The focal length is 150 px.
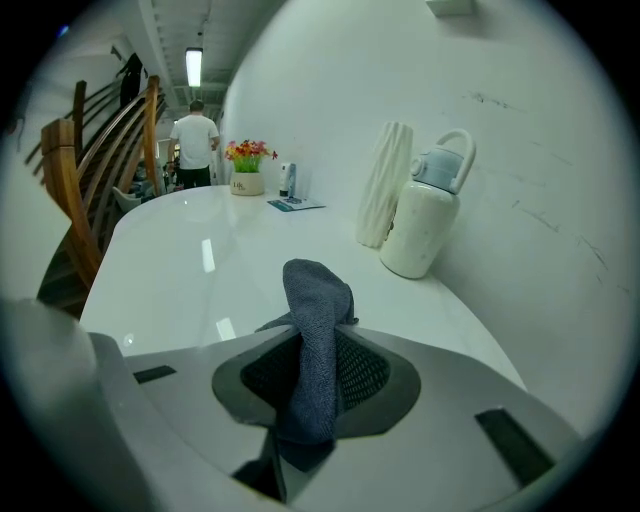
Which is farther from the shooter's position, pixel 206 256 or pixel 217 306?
pixel 206 256

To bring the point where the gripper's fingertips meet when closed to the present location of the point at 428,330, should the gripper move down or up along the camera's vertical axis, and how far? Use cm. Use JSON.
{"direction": "down", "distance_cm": 3.3}

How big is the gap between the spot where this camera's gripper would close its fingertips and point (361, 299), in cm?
8.4

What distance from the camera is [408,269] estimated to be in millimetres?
203

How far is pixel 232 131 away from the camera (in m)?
1.330

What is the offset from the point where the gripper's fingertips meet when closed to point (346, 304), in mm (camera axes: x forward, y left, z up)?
(16, -30, 11)

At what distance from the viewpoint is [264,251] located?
0.729ft

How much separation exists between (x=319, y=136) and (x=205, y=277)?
1.568ft

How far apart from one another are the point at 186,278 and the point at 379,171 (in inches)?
11.98

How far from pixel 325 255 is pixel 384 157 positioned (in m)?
0.175

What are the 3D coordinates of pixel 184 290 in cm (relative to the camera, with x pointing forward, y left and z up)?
(13.7, 15.4, -4.2)

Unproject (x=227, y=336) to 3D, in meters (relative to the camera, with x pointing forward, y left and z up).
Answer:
(0.109, 0.079, -0.071)

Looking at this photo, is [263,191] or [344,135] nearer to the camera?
[344,135]

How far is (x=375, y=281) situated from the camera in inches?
7.79

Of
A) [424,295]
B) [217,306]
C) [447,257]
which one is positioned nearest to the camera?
[217,306]

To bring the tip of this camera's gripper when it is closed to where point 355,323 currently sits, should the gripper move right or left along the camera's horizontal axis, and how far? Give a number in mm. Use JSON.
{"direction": "right", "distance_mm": 43}

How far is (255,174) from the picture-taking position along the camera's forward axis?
46.5cm

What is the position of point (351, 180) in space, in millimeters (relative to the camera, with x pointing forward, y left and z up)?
(357, -81, 187)

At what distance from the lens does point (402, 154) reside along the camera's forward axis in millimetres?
181

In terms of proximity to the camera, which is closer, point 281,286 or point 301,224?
point 281,286

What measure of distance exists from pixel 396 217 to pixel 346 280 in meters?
0.115

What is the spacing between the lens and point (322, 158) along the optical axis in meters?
0.414

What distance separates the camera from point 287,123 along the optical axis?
504 mm

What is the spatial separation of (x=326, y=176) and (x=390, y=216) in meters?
0.279

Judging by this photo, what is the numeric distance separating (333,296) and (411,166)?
0.629ft

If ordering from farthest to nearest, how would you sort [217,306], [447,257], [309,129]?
[309,129] > [447,257] > [217,306]

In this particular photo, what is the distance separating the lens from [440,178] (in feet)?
0.456
